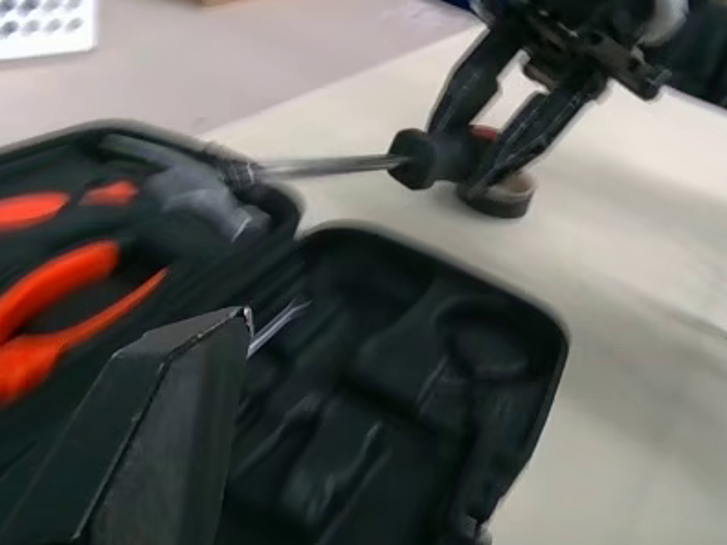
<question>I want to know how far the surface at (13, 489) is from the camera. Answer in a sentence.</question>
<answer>Seen from the camera, the surface at (13, 489) lies at a depth of 64 mm.</answer>
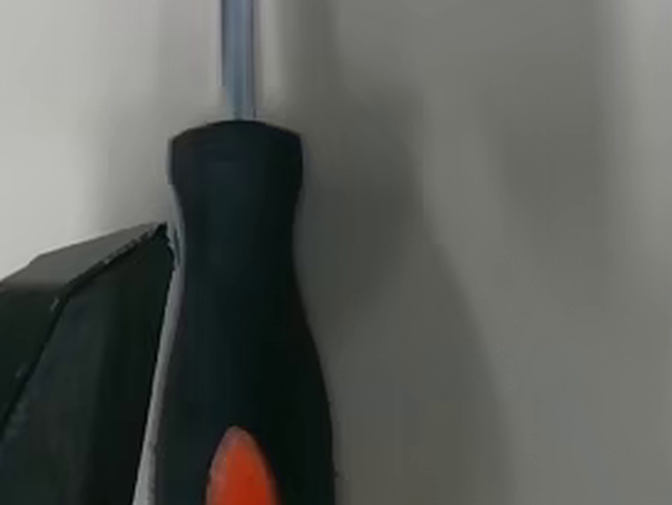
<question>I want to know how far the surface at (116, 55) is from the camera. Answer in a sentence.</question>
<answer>Seen from the camera, the surface at (116, 55) lies at a depth of 122 mm.</answer>
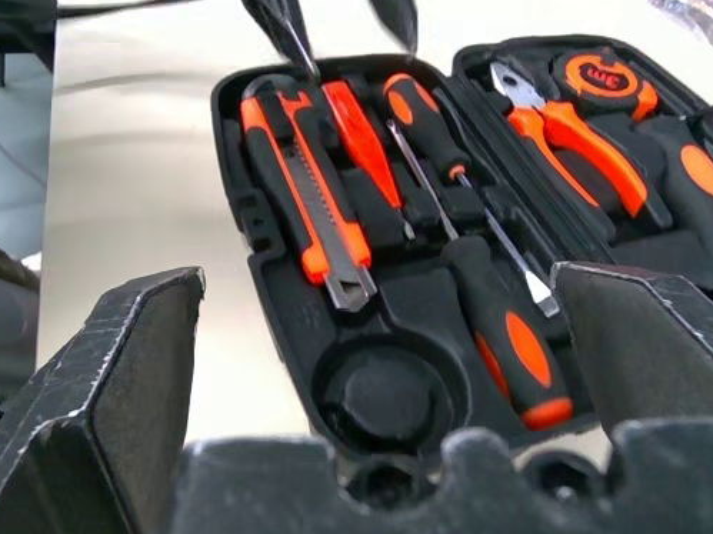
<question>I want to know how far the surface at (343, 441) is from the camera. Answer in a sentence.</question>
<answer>Seen from the camera, the surface at (343, 441) lies at a depth of 201 mm.</answer>
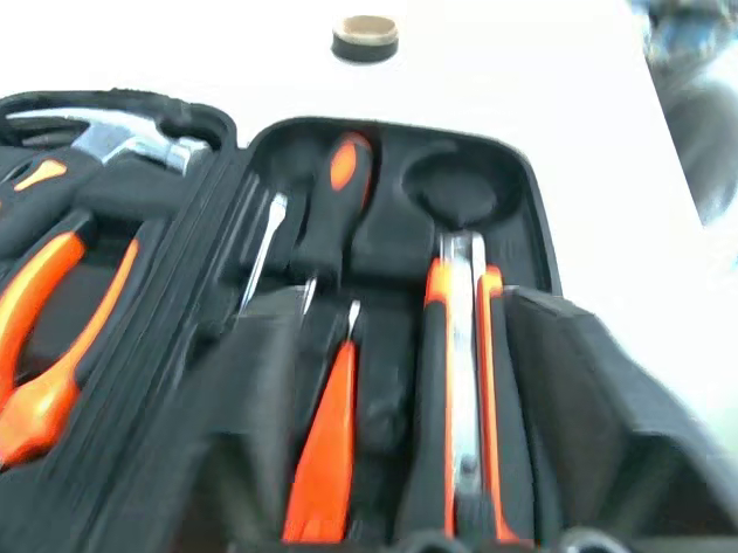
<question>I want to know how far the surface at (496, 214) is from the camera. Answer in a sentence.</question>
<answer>Seen from the camera, the surface at (496, 214) lies at a depth of 200 mm.</answer>
